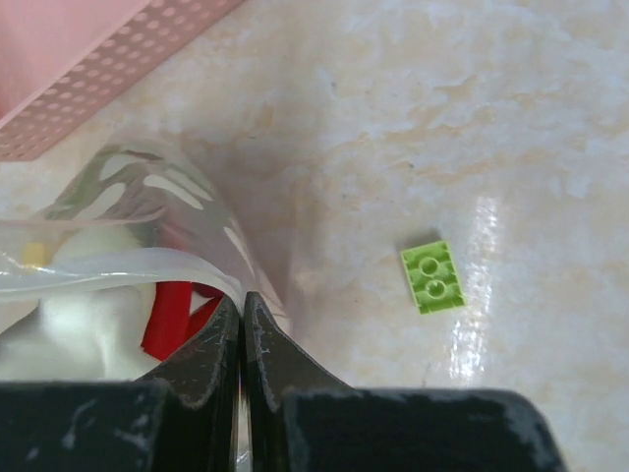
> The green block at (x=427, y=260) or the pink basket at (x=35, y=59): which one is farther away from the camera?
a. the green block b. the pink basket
b.
